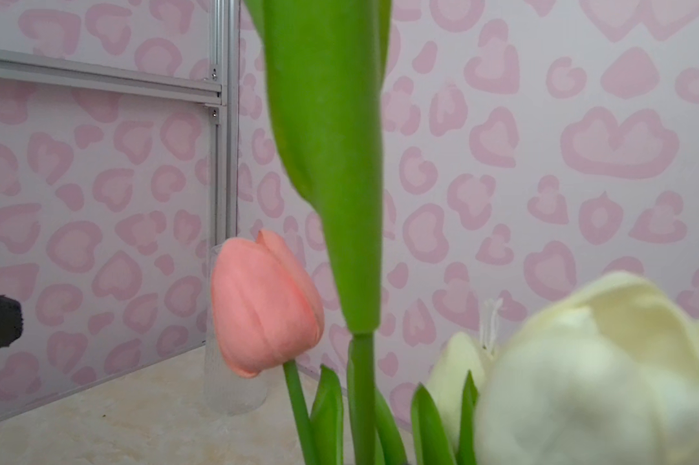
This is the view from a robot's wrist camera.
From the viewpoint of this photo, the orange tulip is 5.6 in away.
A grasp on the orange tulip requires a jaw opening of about 1.3 in.
